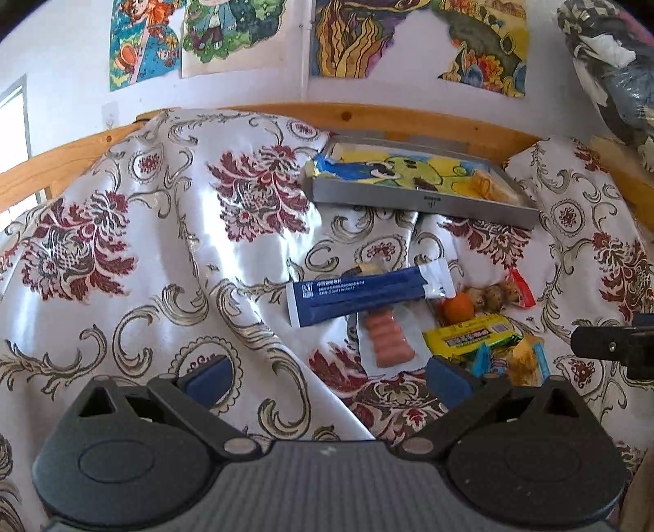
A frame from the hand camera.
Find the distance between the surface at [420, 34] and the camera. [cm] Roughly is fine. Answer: about 48cm
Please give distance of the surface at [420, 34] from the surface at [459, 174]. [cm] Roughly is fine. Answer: about 35cm
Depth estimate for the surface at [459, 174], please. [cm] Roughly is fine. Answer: about 54cm
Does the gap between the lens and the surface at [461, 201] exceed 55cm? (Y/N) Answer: N
